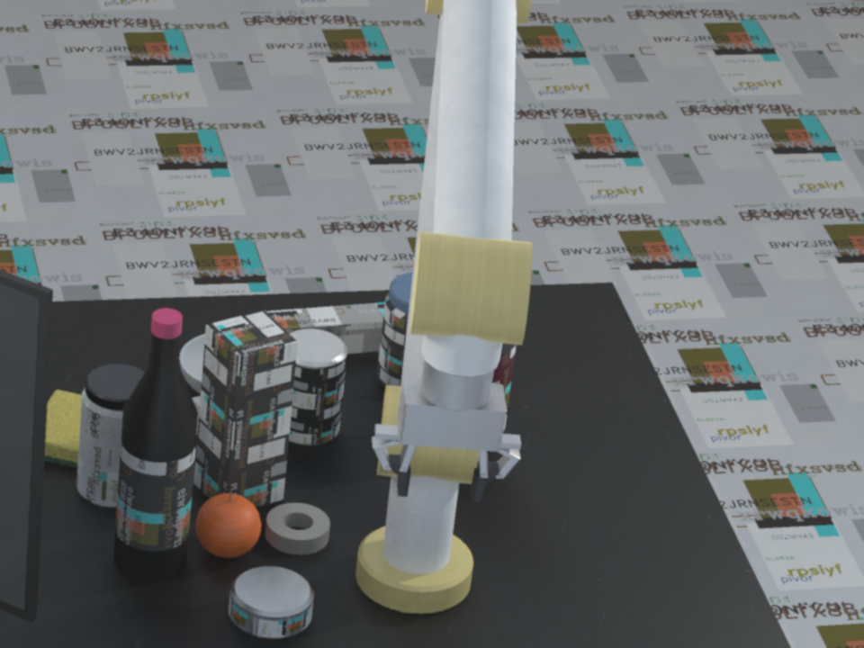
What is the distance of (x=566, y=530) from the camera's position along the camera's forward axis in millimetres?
3878

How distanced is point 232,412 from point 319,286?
1.786 m

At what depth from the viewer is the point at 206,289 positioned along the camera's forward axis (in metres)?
5.510

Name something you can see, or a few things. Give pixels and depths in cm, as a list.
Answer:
- can [271,602]: 365.9 cm

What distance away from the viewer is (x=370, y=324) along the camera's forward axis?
411.6 centimetres

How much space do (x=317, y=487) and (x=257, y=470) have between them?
9.5 centimetres

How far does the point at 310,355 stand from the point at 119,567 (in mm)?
341

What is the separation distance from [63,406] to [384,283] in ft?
5.494

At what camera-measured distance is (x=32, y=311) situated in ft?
10.689

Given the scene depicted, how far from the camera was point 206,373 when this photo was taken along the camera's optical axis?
3800mm

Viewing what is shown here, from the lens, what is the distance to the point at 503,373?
3899 millimetres

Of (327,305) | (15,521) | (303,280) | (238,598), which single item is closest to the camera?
(15,521)

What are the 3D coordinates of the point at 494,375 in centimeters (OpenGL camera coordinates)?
(6.7, -5.6, -389.2)

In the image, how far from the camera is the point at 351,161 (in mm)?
5885

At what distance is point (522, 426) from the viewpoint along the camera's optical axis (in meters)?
4.040

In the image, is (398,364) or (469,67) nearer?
(469,67)

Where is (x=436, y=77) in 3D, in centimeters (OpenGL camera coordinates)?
(0.4, 24.1, -353.4)

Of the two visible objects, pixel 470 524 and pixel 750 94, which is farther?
pixel 750 94
